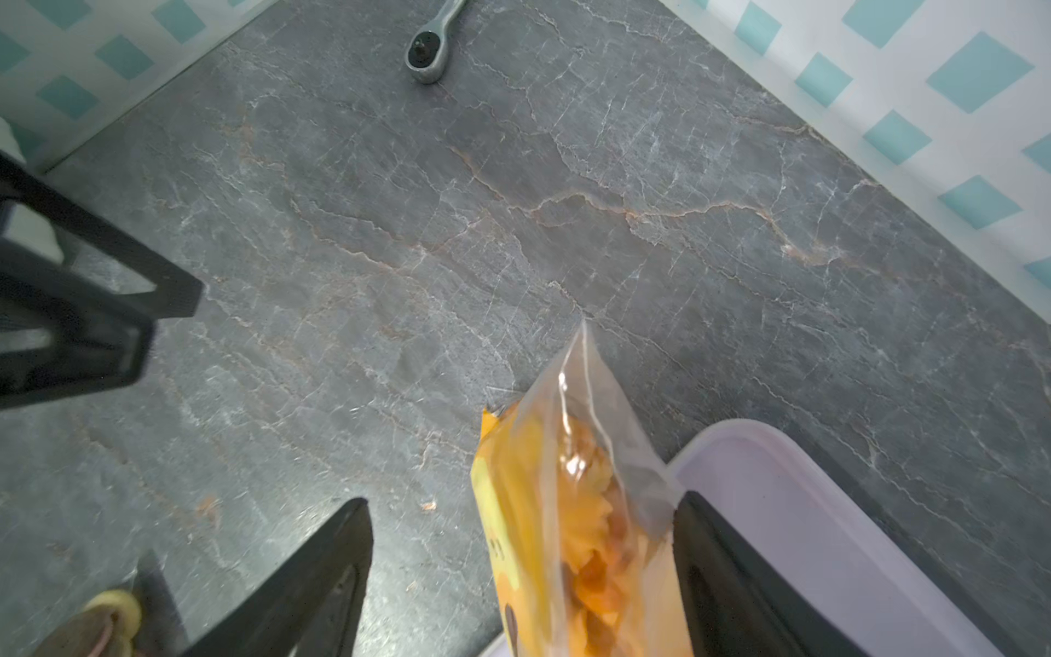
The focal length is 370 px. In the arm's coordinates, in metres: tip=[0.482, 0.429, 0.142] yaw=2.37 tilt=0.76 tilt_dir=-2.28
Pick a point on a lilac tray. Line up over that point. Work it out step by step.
Lilac tray: pixel (742, 464)
Going straight down, the gripper lands at: (531, 477)
Error right in the image ≈ 0.116 m
Error up in the image ≈ 0.008 m
Image right, in the arm's axes = (cos(yaw), sin(yaw)) = (cos(2.37), sin(2.37)) = (-0.717, 0.697)
Image up, in the arm's axes = (-sin(yaw), cos(yaw)) = (-0.697, -0.717)
Move = error right × image right + error up × image up = 0.116 × (-0.717, 0.697) + 0.008 × (-0.697, -0.717) = (-0.089, 0.075) m
Target = tip + move = (0.482, 0.429) + (-0.089, 0.075) = (0.393, 0.504) m
Length of the move = √((-0.089)² + 0.075²) = 0.116 m
Already lined up (within 0.02 m)? 0.116 ≥ 0.02, so no
